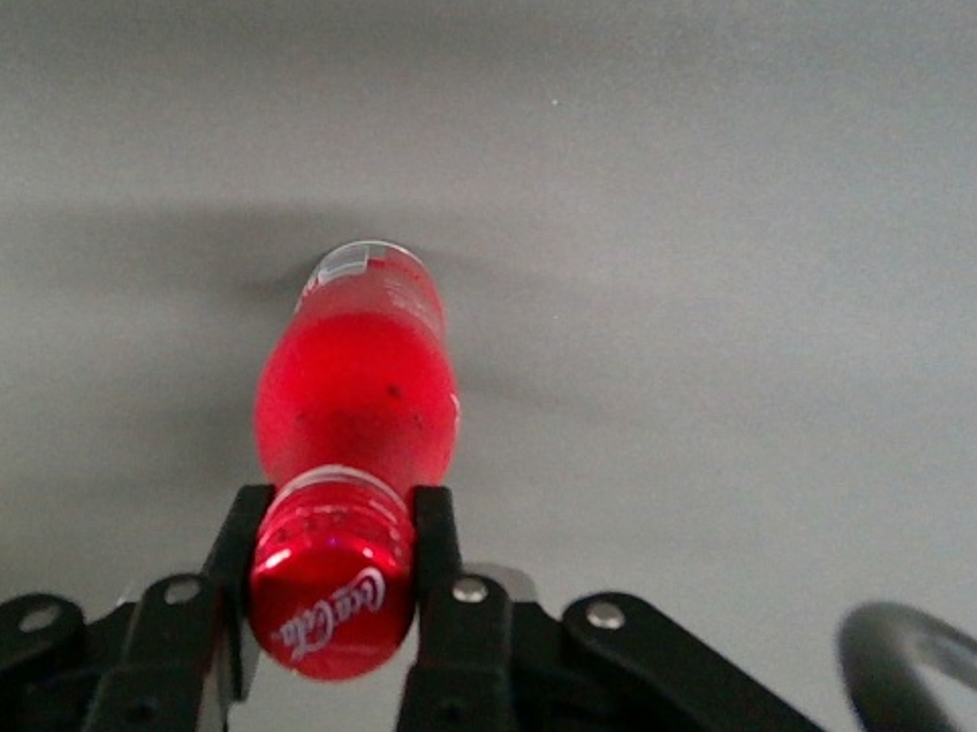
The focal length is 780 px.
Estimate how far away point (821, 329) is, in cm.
29.7
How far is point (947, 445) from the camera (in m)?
0.305
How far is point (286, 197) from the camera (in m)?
0.290
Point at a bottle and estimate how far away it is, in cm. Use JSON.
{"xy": [357, 394], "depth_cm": 16.6}
